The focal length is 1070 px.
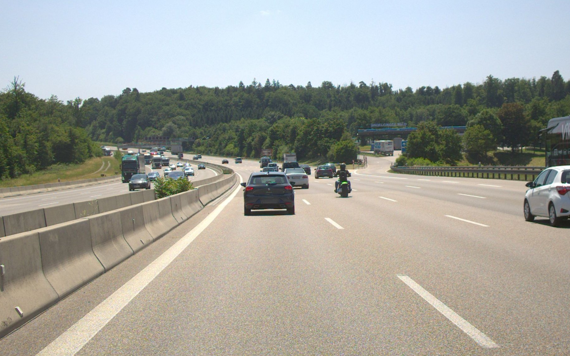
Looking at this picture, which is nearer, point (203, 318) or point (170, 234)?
point (203, 318)

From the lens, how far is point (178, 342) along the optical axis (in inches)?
398

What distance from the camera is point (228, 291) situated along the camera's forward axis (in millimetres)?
14495

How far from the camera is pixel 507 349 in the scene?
9.59 meters

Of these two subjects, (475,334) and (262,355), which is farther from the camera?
(475,334)

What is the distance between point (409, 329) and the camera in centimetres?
1087

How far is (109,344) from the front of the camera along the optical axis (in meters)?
9.97

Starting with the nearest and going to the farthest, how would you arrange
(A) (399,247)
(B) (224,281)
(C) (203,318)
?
(C) (203,318), (B) (224,281), (A) (399,247)

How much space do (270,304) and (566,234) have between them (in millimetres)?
14551

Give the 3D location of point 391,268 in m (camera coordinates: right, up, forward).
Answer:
(1.74, -1.48, 17.64)

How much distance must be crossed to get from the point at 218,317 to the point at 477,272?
20.4 ft

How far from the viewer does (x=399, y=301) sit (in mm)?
13121

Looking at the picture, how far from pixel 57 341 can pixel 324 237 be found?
16.4 m

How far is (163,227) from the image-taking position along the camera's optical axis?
24.8 m

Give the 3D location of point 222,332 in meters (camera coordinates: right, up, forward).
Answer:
(-0.63, -1.53, 10.72)

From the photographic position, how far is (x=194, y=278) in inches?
643

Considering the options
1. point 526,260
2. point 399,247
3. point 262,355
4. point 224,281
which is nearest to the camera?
point 262,355

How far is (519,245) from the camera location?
74.2ft

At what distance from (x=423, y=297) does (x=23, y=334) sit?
545cm

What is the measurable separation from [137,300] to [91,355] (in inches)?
160

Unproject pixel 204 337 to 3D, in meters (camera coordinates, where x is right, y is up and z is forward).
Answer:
(-0.78, -1.53, 10.38)

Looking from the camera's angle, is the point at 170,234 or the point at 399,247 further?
the point at 170,234

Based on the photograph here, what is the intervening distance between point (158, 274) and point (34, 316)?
6.25 m
